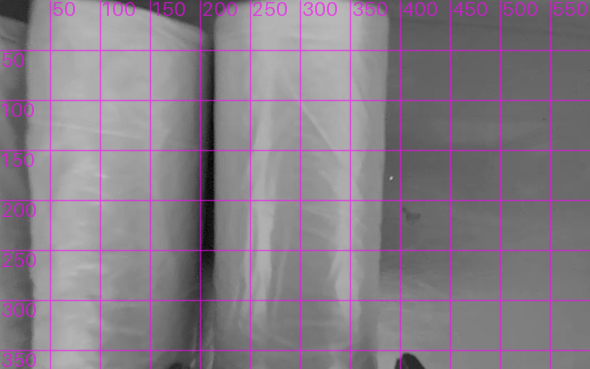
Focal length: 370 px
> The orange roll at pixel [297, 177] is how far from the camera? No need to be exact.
~3 in
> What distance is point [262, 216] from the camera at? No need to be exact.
~3 in
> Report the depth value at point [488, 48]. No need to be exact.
~5 in
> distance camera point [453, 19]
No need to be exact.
~4 in
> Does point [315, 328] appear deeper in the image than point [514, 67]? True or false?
false
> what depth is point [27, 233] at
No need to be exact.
~3 in
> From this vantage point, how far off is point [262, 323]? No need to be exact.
~3 in
